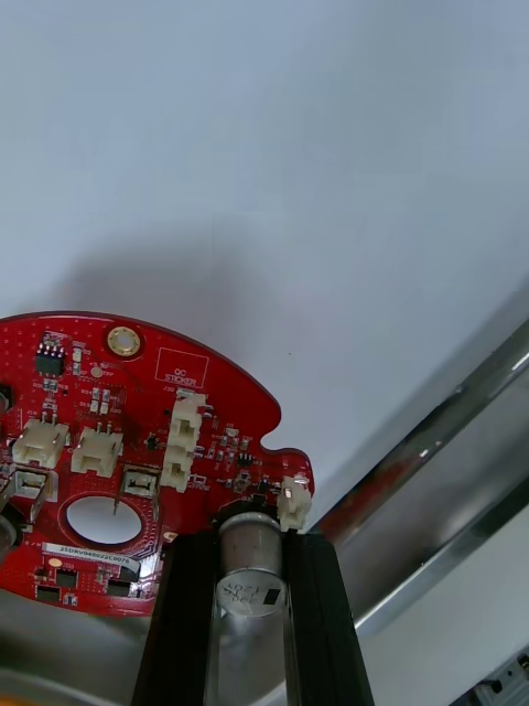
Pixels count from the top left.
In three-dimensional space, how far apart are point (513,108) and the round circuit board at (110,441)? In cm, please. Roughly 12.9 centimetres.
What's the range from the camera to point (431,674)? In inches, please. Roughly 8.1 inches.
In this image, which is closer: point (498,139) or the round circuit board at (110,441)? The round circuit board at (110,441).
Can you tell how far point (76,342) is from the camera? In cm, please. Roughly 8.5 centimetres.
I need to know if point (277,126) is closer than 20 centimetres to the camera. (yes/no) Yes.
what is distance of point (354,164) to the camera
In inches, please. Roughly 4.3 inches.
